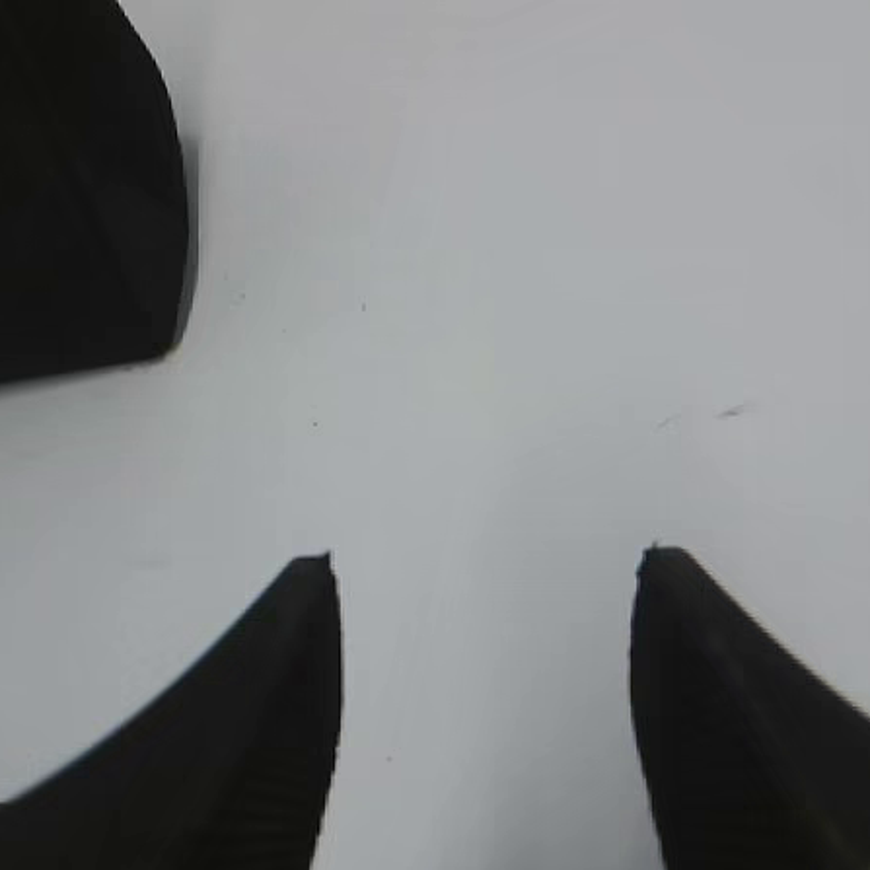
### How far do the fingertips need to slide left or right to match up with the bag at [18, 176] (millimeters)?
Left by 171 mm

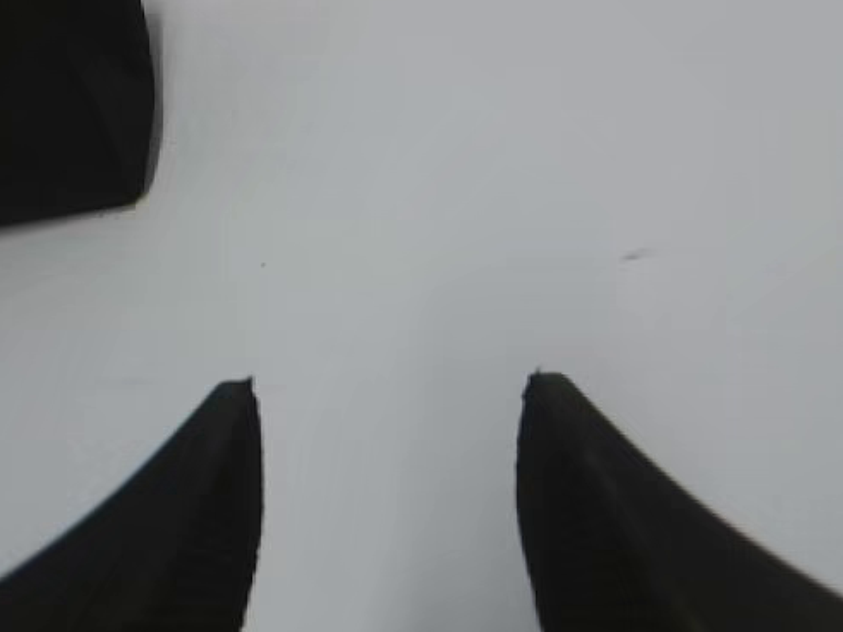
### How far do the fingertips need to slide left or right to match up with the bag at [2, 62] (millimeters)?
Left by 164 mm

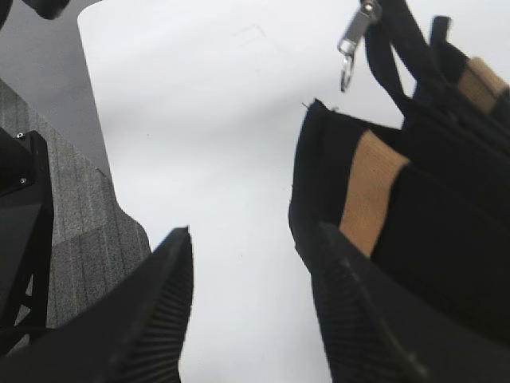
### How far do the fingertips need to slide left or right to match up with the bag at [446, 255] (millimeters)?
Right by 102 mm

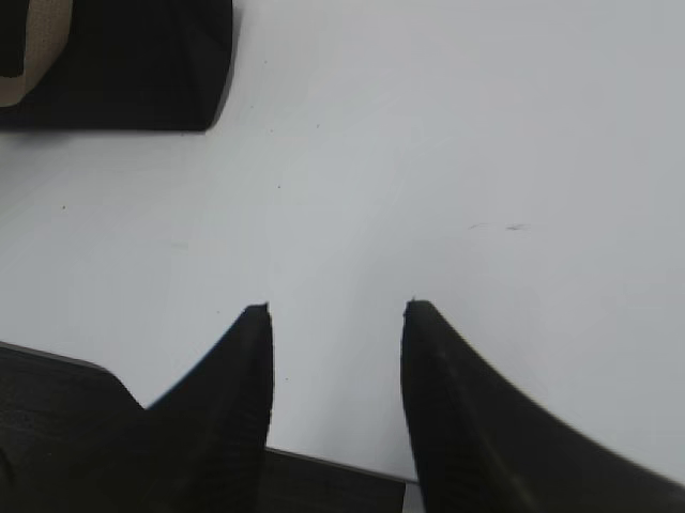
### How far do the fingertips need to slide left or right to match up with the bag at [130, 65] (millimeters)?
Left by 140 mm

